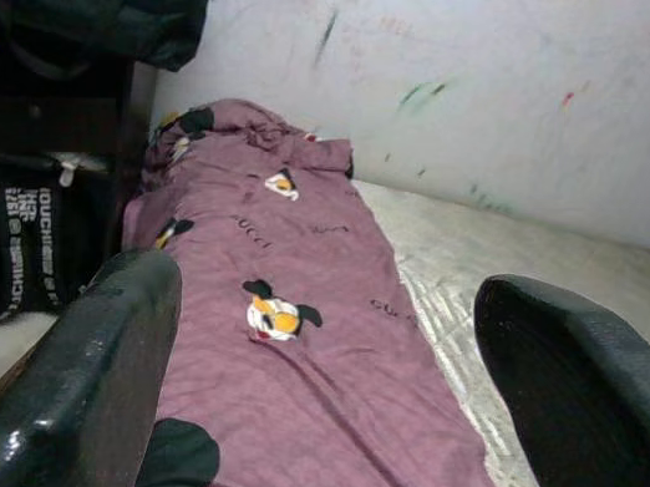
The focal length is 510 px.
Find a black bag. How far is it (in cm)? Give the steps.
Position in the image: (34, 254)
Edges: (3, 319), (61, 167)
Size in pixels = sqrt((61 - 3)^2 + (319 - 167)^2) = 163 px
Physical size ≈ 35.2 cm
Depth = focal length * physical size / size in pixels = 510 * 35.2 / 163 = 110.1 cm
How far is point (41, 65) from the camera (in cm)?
85.2
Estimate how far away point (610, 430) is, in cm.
6.2
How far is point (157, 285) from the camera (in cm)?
8.5
